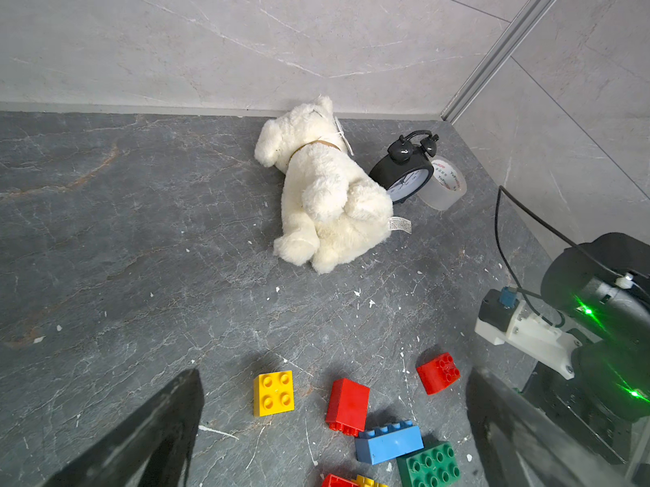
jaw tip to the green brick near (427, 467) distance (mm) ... 283
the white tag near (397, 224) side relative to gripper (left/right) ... right
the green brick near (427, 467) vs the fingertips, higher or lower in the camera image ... lower
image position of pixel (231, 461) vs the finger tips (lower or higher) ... lower
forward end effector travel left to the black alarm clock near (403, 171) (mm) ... 349
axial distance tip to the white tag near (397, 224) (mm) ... 263
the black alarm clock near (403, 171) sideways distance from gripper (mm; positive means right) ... 107
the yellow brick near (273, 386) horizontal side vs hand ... left
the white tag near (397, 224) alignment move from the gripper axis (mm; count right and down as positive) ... [85, 65]
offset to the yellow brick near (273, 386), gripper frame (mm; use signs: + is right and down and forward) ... [-56, 147, 104]
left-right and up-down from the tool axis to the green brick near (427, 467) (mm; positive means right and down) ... [100, 250]
